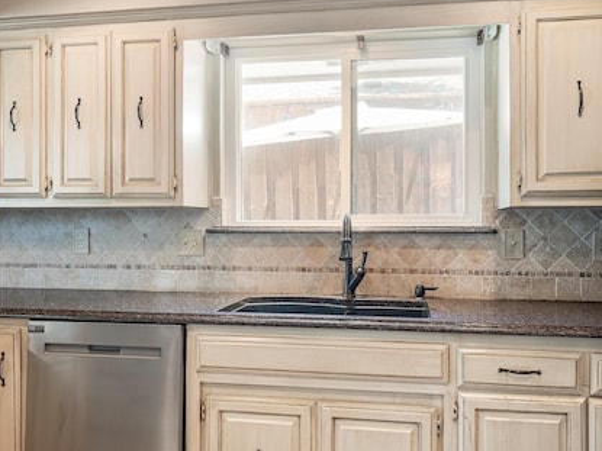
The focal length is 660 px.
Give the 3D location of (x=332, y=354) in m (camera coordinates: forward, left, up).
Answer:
(2.14, -0.10, -0.42)

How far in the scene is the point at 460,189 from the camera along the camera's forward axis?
286 cm

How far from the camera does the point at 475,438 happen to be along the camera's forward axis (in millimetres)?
2077

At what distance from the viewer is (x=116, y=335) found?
221cm

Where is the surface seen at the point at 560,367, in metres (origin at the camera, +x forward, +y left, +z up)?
(2.05, -0.78, -0.43)

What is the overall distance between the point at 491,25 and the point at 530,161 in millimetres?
537

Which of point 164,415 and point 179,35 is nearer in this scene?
point 164,415

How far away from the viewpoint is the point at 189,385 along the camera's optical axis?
221cm

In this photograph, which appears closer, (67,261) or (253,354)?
(253,354)

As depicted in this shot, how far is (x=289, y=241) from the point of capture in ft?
9.41

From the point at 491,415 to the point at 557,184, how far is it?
2.89ft

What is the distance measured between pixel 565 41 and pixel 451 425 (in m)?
1.40

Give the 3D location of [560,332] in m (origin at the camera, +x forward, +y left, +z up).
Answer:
(2.04, -0.77, -0.32)

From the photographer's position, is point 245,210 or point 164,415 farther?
point 245,210

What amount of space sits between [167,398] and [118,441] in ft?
0.77

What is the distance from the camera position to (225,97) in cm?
298

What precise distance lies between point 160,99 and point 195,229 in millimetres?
613

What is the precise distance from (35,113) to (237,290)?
1.13 m

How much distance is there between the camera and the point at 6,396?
7.56 feet

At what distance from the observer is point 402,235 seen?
2.81 meters

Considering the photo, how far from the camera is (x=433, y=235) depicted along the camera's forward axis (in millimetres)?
2793
